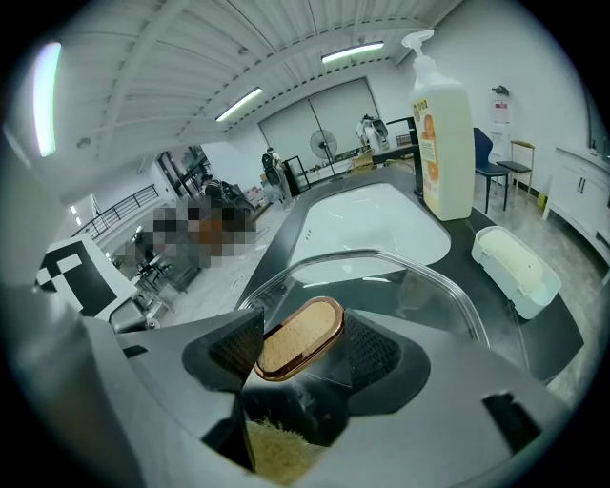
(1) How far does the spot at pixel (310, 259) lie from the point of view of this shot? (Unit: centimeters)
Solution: 25.0
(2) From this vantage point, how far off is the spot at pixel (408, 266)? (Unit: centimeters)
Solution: 16.1
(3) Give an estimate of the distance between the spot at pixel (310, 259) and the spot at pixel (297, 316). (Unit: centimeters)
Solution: 15.3
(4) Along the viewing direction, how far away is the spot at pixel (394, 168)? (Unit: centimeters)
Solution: 54.3
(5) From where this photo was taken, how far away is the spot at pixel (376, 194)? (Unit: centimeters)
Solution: 42.5
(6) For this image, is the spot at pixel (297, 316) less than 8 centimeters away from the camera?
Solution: no
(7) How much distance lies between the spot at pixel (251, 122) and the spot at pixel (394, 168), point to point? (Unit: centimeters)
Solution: 498.7
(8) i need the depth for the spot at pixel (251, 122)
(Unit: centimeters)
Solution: 358.4
